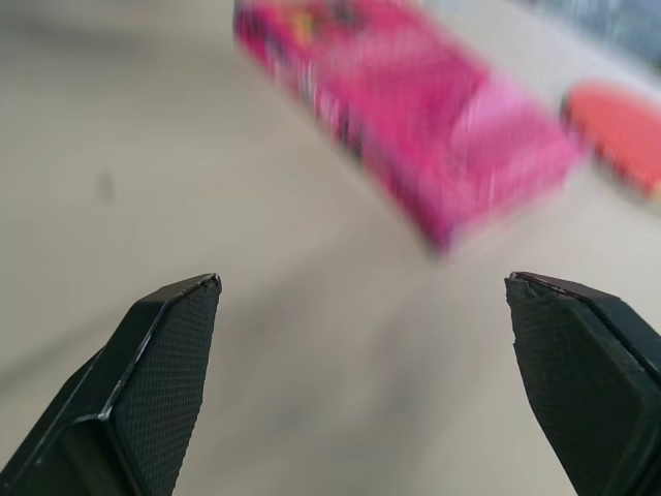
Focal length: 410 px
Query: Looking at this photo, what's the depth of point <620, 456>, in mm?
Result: 61 millimeters.
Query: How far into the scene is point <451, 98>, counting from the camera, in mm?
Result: 233 millimeters.
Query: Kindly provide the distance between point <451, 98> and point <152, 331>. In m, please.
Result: 0.218 meters.
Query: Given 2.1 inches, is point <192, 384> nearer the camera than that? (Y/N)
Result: N.
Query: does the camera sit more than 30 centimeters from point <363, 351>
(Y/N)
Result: N.
